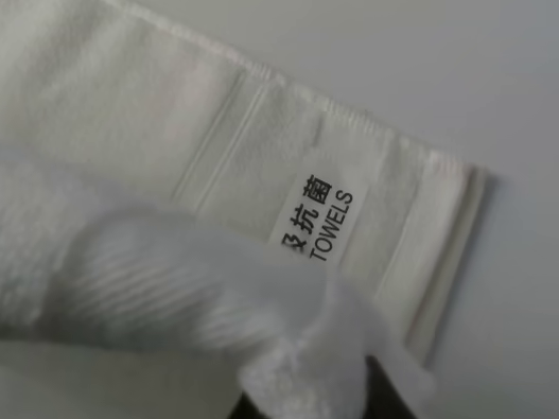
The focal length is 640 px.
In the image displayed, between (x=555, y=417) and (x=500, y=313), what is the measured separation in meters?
0.15

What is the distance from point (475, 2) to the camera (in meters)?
0.29

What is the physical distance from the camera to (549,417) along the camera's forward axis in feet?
0.36

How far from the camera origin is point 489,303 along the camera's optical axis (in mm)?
255

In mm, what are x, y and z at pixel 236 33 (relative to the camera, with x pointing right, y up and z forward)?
(-19, 78, 285)

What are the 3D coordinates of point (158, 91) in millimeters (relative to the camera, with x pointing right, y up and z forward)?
(-50, 49, 269)

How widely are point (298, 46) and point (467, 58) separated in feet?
0.25

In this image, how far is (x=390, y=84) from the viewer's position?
28.0 cm

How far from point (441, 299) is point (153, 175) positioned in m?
0.12

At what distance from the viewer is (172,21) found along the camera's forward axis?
281 mm

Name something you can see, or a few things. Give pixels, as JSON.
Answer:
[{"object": "bunched cloth", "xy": [303, 384]}]

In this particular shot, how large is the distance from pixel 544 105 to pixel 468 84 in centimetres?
3.4

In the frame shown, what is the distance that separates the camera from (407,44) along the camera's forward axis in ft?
0.94

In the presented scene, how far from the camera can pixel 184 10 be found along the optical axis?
0.936ft

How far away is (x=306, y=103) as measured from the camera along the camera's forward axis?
0.27 m
